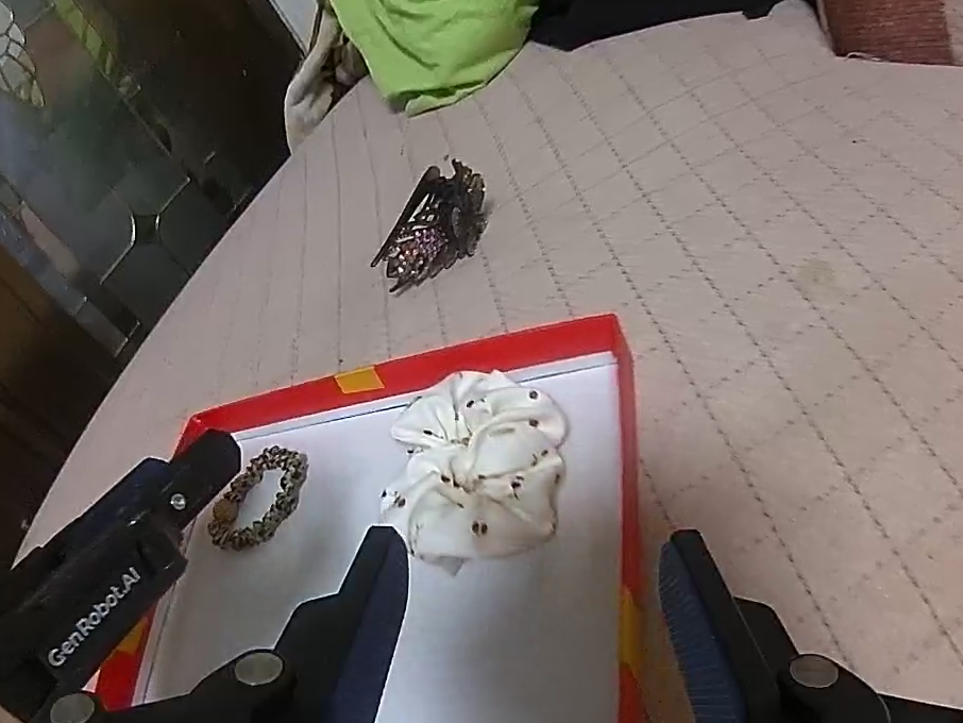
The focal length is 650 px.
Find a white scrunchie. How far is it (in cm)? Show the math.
Pixel: (474, 492)
Edge pixels: (408, 459), (559, 479)
Size in the image = sqrt((559 - 408)^2 + (479 - 459)^2) = 152 px
True size: about 6.0 cm
Depth = focal length * true size / size in the image = 650 * 6.0 / 152 = 25.7 cm
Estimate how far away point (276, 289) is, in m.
0.477
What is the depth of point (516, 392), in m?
0.268
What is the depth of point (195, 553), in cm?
31.7
